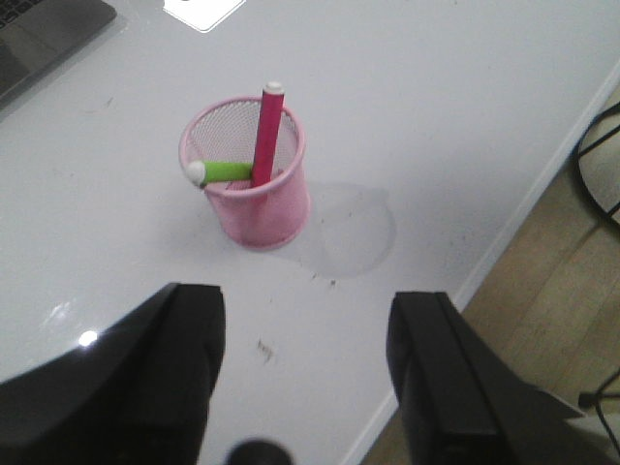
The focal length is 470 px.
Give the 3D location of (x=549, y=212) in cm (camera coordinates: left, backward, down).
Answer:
(-60.4, -121.0, 0.4)

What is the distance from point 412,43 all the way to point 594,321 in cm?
89.4

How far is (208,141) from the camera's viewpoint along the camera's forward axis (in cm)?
36.7

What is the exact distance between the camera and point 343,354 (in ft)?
1.167

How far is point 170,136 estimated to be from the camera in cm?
46.8

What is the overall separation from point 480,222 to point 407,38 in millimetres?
223

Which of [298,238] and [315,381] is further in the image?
[298,238]

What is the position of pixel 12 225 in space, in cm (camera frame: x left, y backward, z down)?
(27.1, -43.5, 1.3)

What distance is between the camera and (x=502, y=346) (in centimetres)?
107.1

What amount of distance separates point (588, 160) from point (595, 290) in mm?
365

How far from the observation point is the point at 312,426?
33.5 centimetres

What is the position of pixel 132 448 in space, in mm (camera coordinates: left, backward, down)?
(28, -75, 37)

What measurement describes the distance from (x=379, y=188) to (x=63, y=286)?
281 mm

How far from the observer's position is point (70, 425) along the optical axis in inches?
2.56

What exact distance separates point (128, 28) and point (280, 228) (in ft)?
1.096

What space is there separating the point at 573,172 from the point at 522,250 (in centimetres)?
27.5

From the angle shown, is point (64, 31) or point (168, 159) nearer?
point (168, 159)

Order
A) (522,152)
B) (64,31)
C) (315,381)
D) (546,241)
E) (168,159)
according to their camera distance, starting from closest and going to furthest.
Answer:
(315,381)
(522,152)
(168,159)
(64,31)
(546,241)

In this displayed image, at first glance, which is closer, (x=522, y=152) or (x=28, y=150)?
(x=522, y=152)

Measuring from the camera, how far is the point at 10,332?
38.7 centimetres

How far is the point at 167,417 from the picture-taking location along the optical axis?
74mm

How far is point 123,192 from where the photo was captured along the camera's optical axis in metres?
0.441

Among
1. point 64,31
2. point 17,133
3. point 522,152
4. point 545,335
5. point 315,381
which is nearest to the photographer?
point 315,381
